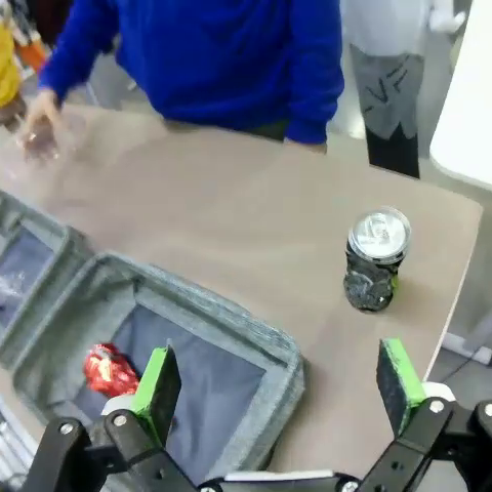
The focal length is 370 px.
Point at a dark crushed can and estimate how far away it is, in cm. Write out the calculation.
Pixel: (376, 261)
Edge pixels: (345, 250), (399, 266)
Size in pixels = sqrt((399 - 345)**2 + (266 - 250)**2) = 56 px
Physical size ~ 5.0 cm
Distance = focal length * physical size / size in pixels = 370 * 5.0 / 56 = 33.0 cm
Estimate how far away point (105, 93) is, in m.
2.187
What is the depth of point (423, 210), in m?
0.480
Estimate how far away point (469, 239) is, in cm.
44.1
